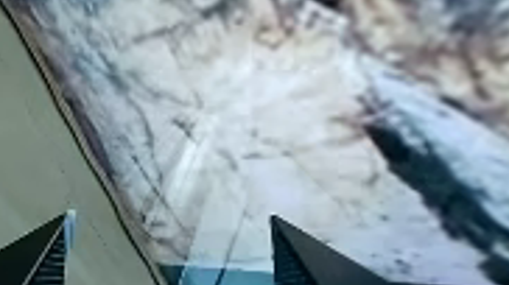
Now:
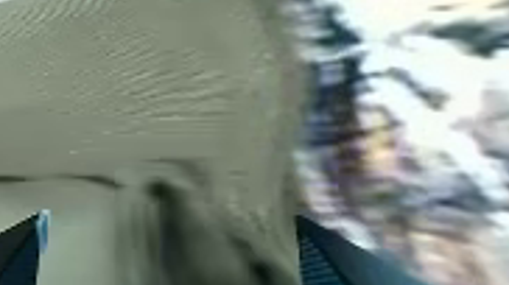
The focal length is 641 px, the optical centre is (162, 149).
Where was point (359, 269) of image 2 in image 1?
on the gripper
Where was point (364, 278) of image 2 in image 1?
on the gripper
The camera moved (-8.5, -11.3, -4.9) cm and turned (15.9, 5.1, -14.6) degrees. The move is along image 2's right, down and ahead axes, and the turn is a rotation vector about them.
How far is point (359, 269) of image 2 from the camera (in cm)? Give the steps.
Same point in image 1: it moves with the camera, so can't triangulate
Estimated depth ~ 13.0 cm
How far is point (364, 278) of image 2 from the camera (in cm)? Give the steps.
Same point in image 1: it moves with the camera, so can't triangulate
Estimated depth ~ 12.6 cm
